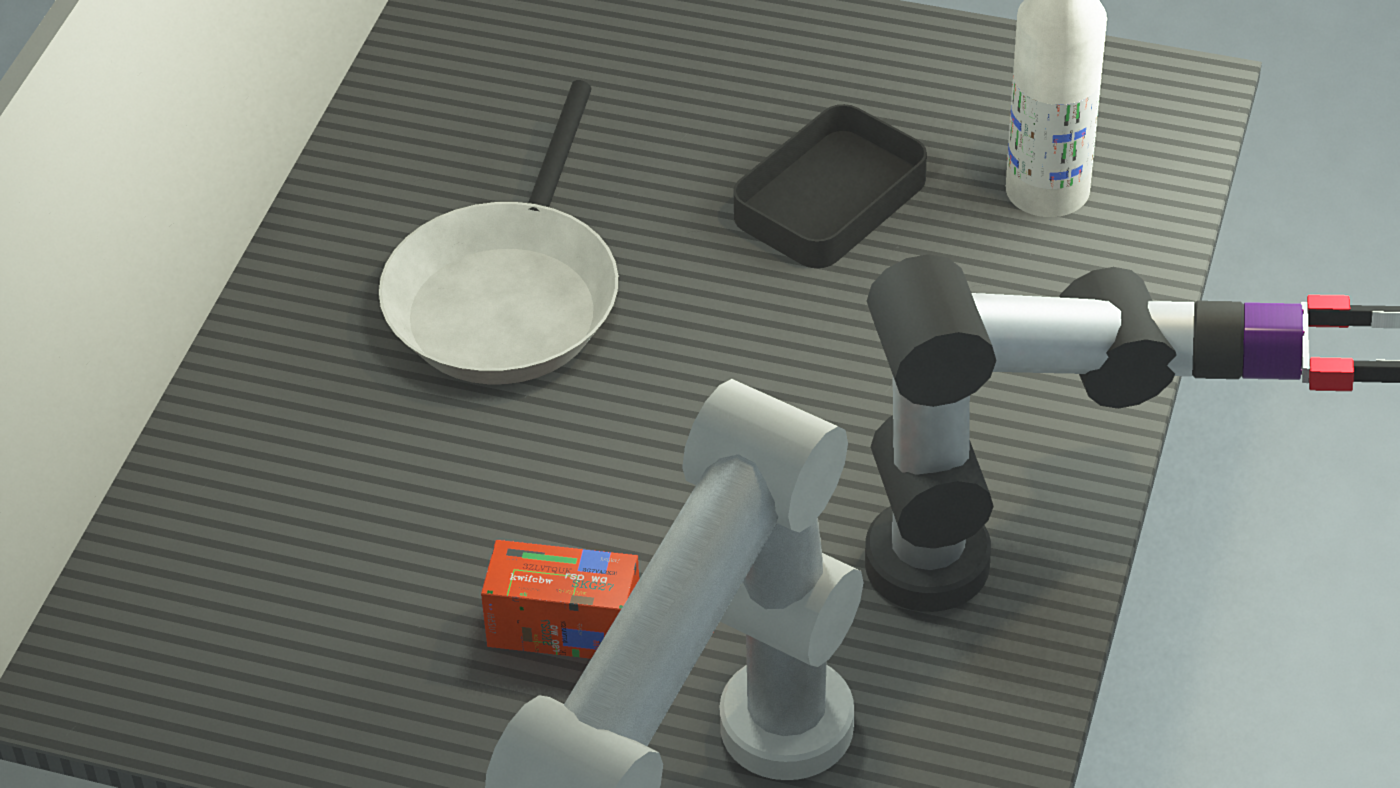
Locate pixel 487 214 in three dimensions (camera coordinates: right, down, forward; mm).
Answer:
(-219, -185, 3109)

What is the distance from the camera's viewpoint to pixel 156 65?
2.826 m

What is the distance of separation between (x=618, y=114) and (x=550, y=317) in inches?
12.47

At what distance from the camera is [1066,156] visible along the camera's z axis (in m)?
3.078

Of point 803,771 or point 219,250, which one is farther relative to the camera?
point 219,250

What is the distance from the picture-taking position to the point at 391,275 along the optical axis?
304.9 cm

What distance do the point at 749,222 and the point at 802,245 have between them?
7.1cm

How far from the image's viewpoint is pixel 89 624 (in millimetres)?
2797

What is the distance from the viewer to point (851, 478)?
2.898 m

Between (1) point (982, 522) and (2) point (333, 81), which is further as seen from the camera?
(2) point (333, 81)

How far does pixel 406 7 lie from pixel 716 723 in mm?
1064

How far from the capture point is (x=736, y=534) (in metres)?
2.320

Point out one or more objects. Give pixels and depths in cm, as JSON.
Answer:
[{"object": "pan", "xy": [503, 279], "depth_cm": 308.9}]

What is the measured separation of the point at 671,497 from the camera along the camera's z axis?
9.471 feet

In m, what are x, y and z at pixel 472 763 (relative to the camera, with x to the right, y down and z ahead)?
(-0.202, 0.327, 2.678)

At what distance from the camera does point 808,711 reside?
8.632ft

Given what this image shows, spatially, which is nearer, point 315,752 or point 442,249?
point 315,752

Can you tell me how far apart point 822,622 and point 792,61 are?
97.5cm
